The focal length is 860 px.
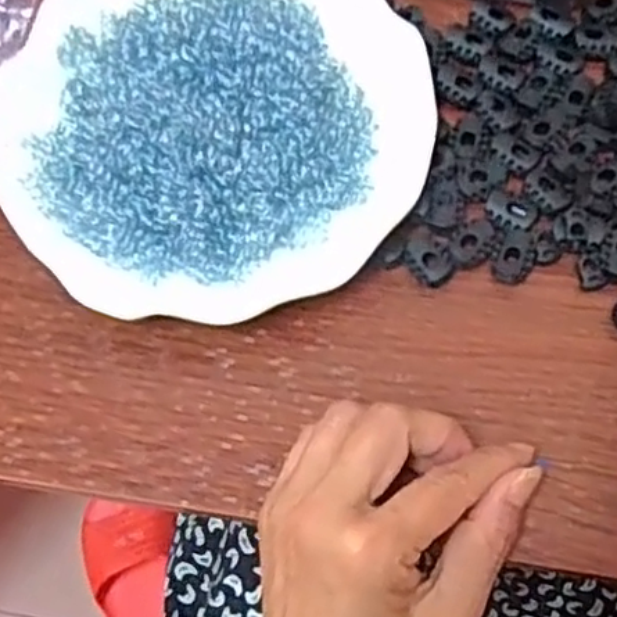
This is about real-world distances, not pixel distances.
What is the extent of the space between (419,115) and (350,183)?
0.043m

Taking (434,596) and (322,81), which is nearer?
(434,596)

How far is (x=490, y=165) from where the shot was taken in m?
0.378

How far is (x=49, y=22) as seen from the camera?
1.314 feet

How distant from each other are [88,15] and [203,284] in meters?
0.139

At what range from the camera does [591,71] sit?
0.394 m

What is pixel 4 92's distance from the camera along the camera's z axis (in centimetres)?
38.5

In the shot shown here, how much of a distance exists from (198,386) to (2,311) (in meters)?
0.091

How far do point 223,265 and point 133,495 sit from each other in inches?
3.94

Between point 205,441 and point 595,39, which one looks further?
point 595,39

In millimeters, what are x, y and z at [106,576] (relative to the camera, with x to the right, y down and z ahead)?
(-189, 252, 790)

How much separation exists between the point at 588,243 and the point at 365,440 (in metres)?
0.139

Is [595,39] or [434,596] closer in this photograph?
[434,596]

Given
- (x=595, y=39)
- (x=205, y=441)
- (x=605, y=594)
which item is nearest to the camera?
(x=205, y=441)

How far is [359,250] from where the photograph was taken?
0.361 m

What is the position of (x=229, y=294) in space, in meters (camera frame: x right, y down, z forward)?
(-0.032, -0.004, 0.355)

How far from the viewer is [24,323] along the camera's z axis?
0.373 m

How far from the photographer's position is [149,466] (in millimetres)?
348

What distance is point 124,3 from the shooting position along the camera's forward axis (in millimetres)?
404

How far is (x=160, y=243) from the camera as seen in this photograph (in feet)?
1.166

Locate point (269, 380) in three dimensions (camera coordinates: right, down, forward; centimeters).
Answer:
(-1.6, 3.1, 35.9)

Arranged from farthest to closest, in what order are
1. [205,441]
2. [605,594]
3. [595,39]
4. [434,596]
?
[605,594] > [595,39] > [205,441] > [434,596]

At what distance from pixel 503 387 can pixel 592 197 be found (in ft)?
0.294
